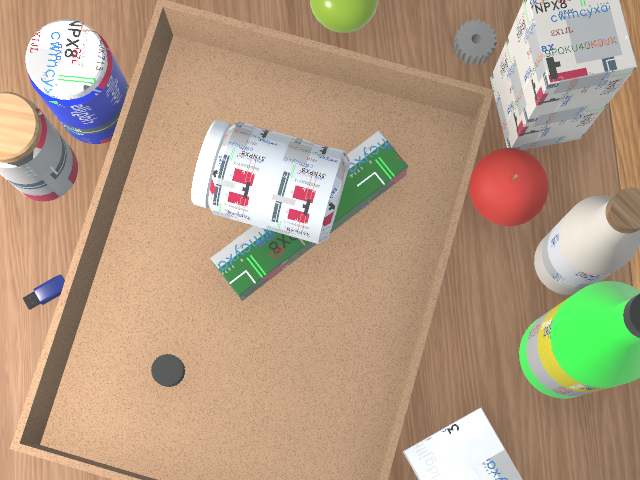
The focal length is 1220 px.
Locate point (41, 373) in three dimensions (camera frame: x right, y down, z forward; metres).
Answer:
(-0.227, 0.109, 0.993)

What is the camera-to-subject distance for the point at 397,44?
112.1cm

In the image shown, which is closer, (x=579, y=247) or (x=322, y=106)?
(x=579, y=247)

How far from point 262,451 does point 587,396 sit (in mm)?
287

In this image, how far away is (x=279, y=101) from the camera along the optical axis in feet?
3.636

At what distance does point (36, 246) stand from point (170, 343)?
15.0 centimetres

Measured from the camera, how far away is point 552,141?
1.090m

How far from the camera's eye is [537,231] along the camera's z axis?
1.089 m

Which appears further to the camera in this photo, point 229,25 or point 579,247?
point 229,25

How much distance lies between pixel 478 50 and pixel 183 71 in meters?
0.269

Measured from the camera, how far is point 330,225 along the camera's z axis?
99.8 cm

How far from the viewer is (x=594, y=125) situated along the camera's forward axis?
1106 mm

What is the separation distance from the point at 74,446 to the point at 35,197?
0.221m

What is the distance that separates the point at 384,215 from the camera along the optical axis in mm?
1089

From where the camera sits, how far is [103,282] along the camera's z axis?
42.47 inches

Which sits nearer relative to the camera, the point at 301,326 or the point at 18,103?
the point at 18,103

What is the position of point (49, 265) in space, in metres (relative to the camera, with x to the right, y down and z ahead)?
(-0.241, 0.023, 1.085)
